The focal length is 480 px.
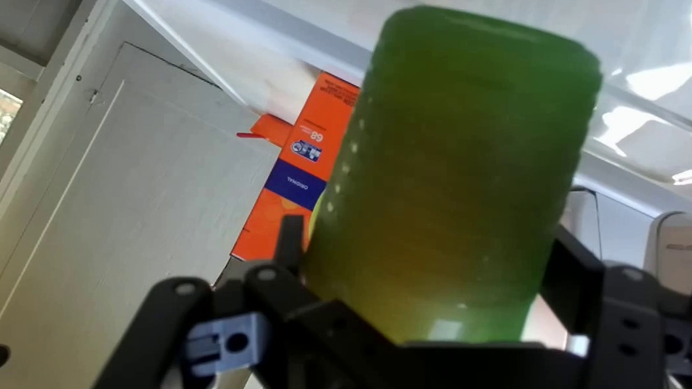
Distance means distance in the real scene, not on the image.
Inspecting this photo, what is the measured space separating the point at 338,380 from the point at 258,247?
1.112 feet

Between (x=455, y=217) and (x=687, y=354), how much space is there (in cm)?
6.2

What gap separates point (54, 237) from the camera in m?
1.391

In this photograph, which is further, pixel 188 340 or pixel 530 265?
pixel 530 265

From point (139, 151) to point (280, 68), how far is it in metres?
1.029

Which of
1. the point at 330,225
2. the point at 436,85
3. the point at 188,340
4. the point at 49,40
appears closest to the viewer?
the point at 188,340

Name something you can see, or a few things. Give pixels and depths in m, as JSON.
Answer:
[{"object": "translucent green cup", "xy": [464, 143], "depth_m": 0.120}]

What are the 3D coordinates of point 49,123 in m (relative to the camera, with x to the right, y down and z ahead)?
(-0.875, -0.210, 1.374)

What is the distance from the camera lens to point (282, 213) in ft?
1.366

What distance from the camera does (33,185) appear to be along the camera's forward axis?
1.384 metres

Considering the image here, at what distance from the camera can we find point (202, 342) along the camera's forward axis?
10.9 centimetres

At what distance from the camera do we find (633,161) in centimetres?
28.0

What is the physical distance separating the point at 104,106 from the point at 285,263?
1463 mm

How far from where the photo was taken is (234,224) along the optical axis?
139.5 centimetres

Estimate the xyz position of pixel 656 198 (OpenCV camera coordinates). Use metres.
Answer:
(0.214, 0.003, 0.342)

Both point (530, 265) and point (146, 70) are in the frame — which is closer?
point (530, 265)

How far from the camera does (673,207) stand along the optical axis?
338mm

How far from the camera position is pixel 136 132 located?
4.544 ft
